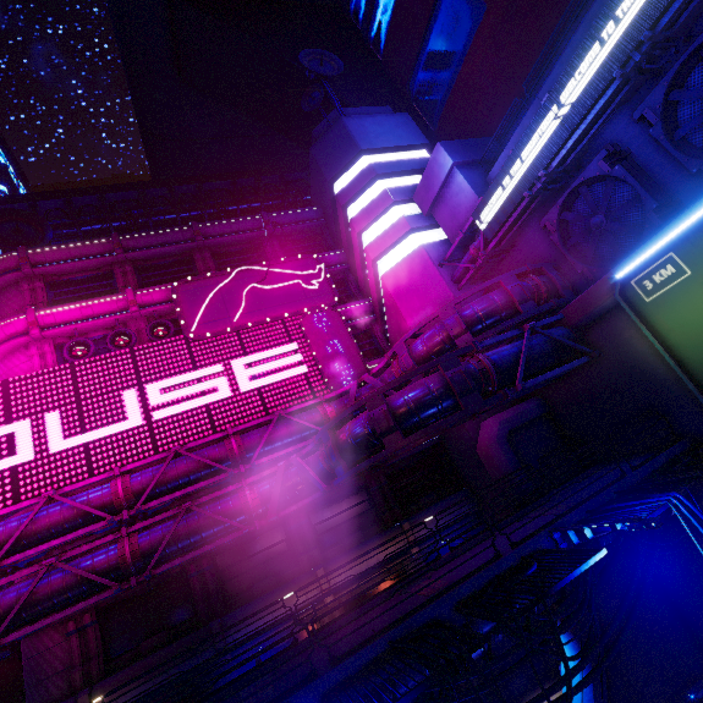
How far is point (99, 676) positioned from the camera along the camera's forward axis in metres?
16.7

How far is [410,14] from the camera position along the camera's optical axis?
3076cm

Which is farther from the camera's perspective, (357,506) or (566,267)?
(357,506)

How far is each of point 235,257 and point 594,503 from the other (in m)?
25.7

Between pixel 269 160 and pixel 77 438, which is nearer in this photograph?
pixel 77 438

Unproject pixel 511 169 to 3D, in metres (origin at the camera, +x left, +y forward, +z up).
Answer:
(-7.12, 17.14, 8.11)

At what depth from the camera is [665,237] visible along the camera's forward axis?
1111 cm

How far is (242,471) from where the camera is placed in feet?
61.3

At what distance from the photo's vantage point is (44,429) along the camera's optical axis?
1898 centimetres

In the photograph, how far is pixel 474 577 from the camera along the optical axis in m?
9.74

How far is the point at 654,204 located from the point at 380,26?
33.0 metres

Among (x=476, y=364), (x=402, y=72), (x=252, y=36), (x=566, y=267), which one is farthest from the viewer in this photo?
(x=252, y=36)

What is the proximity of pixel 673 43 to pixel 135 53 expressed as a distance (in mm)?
53042

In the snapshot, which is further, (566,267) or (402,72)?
(402,72)

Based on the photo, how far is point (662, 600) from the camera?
15710 millimetres

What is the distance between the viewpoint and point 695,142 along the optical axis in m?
12.8

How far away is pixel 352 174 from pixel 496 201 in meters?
13.3

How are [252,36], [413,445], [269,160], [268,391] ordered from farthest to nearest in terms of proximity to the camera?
[269,160] → [252,36] → [268,391] → [413,445]

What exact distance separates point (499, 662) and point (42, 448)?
807 inches

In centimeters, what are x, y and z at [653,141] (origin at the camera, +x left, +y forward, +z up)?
(-1114, 1418, 777)

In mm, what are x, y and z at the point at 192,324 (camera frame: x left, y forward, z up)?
(9392, 23102, 1613)

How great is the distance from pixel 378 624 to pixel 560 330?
40.2 ft

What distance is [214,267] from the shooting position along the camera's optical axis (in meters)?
27.3
